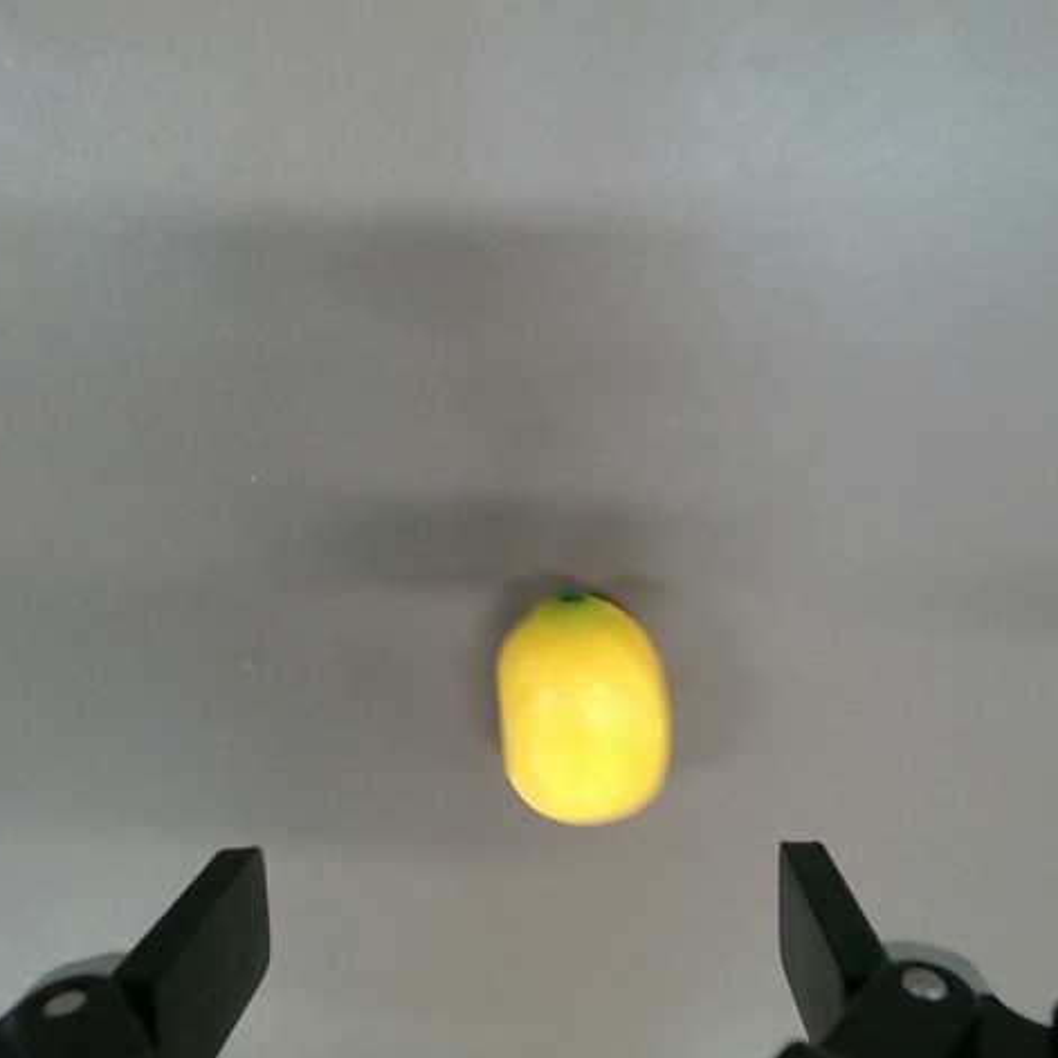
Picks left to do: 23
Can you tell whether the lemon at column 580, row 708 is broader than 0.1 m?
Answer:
no
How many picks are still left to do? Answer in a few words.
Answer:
23 picks
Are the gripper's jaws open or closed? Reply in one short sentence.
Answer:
The gripper's jaws are open.
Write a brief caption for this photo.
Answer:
Yellow fruit on a plain grey surface
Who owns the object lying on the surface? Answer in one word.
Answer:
Unknown
